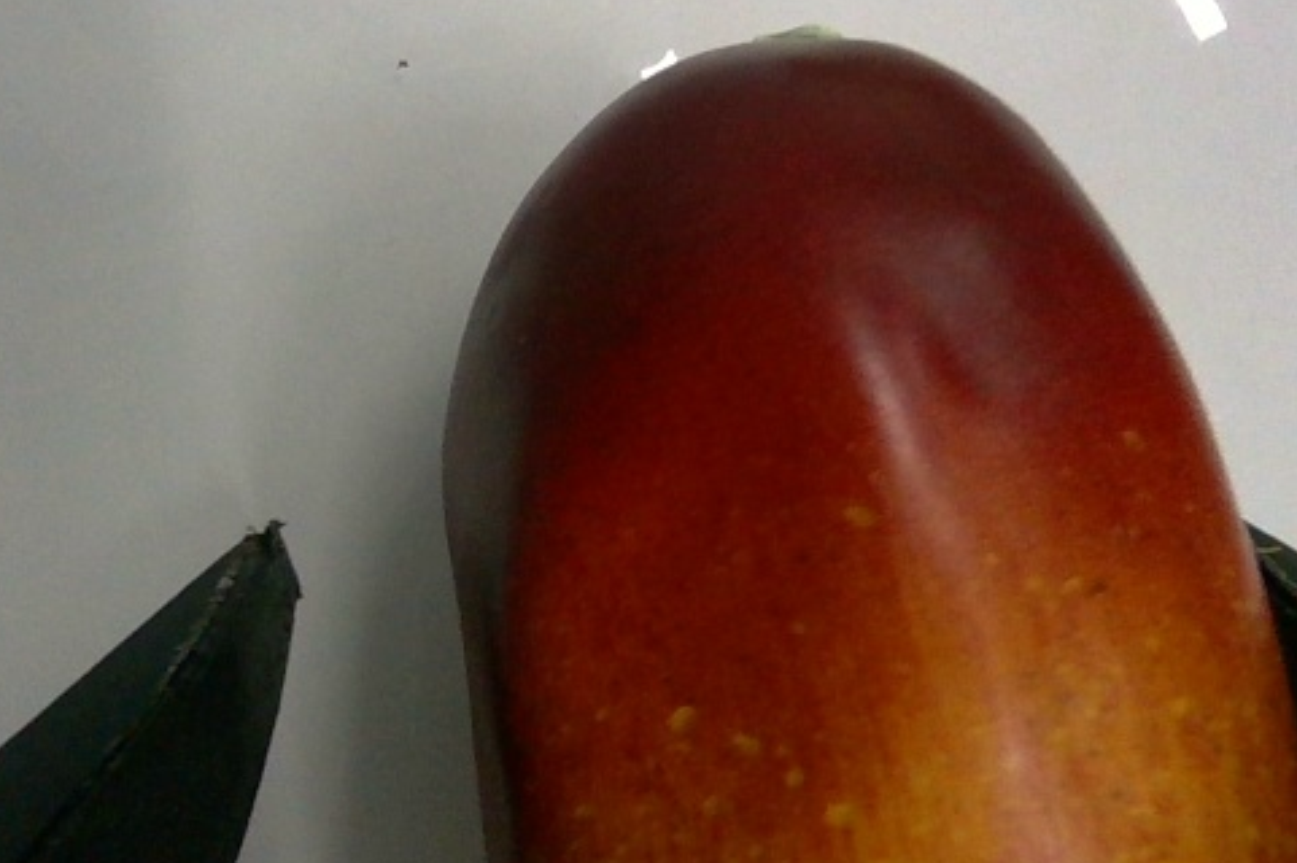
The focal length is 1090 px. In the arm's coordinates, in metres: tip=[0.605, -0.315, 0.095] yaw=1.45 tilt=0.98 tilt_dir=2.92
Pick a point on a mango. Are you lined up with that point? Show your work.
Mango: pixel (880, 546)
Going straight down, the gripper lands at: (728, 544)
Error right in the image ≈ 0.000 m
Error up in the image ≈ -0.008 m
Image right, in the arm's axes = (cos(yaw), sin(yaw)) = (cos(1.45), sin(1.45)) = (0.121, 0.993)
Image up, in the arm's axes = (-sin(yaw), cos(yaw)) = (-0.993, 0.121)
Move = error right * image right + error up * image up = 0.000 * (0.121, 0.993) + (-0.008) * (-0.993, 0.121) = (0.008, -0.001) m
Goal = tip + move = (0.605, -0.315) + (0.008, -0.001) = (0.613, -0.316) m
Length of the move = sqrt(0.008^2 + (-0.001)^2) = 0.008 m
Lined up (within 0.02 m)? 0.008 < 0.02, so yes
